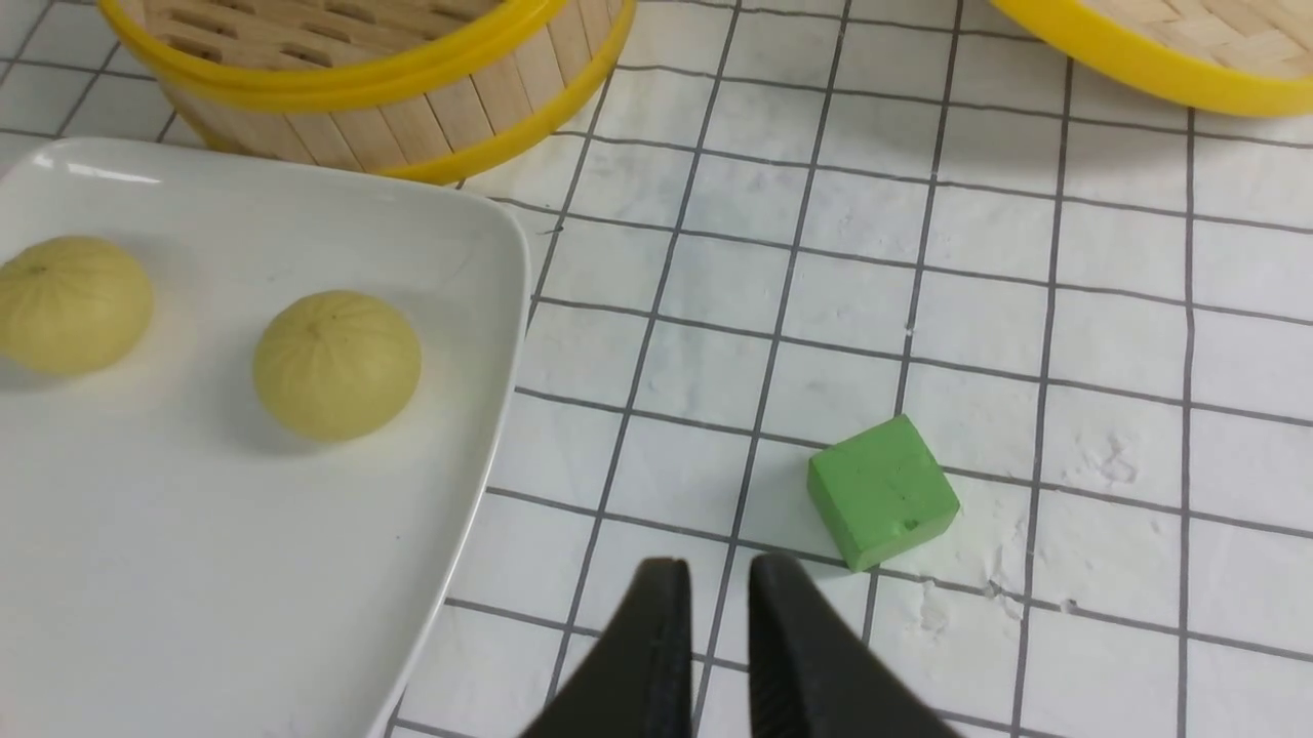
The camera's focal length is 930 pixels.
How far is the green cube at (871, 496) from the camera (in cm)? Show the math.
True size ≈ 4.0 cm
Endpoints: (823, 521), (937, 464)
Size in pixels = √((937 - 823)² + (521 - 464)²) = 127 px
Depth = focal length × true size / size in pixels = 930 × 4.0 / 127 = 29.3 cm
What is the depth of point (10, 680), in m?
0.31
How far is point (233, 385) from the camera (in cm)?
35.2
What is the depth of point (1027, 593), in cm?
30.2
